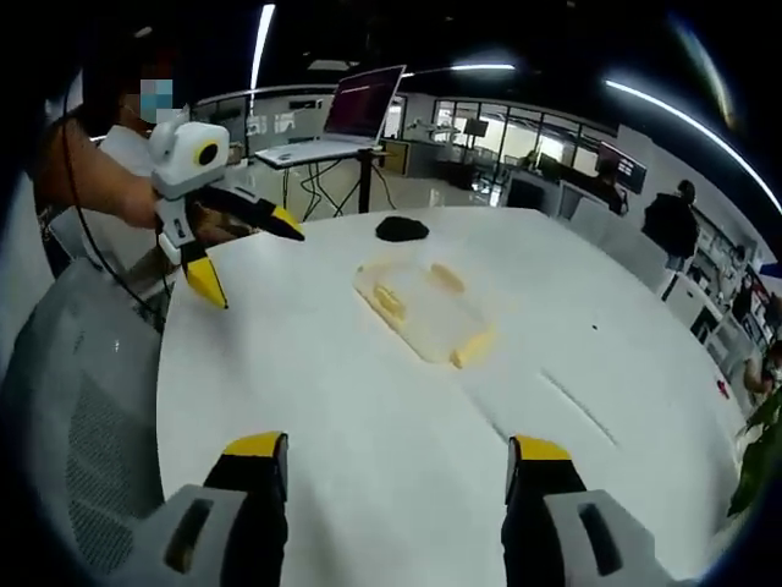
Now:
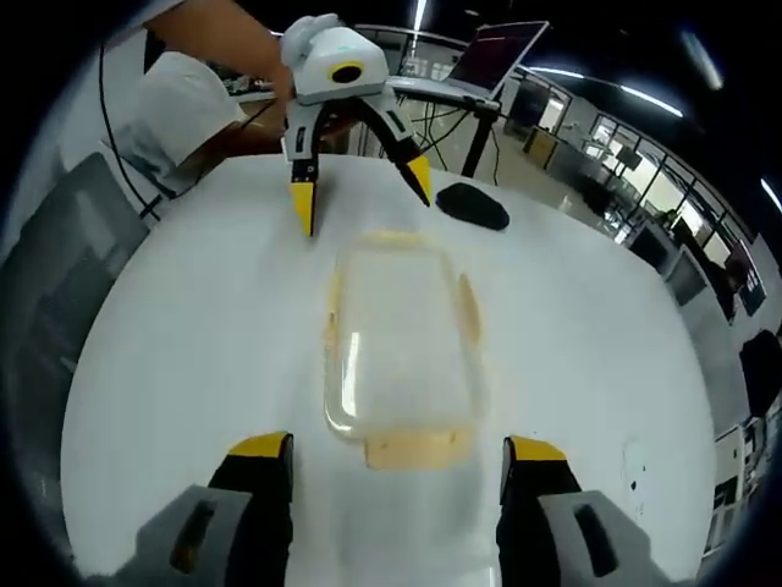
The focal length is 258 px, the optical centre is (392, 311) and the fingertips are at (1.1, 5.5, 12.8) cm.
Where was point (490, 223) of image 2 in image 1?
[417, 235]
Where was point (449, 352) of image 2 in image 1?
[449, 308]
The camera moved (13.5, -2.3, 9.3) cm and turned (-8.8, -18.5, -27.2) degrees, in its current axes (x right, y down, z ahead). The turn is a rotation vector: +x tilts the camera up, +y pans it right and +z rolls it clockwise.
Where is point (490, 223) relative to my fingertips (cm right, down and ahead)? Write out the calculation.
Match in image 1: (417, 235)
Lens distortion: too large to triangulate
Estimated depth ≈ 30.3 cm
Right of the camera ≈ 12.7 cm
Down from the camera ≈ -11.5 cm
Offset = (right, down, depth) - fingertips = (12.7, -11.5, 30.3) - (1.1, 5.5, 12.8) = (11.6, -17.0, 17.5) cm
Would the fingertips close on that exact spot? no
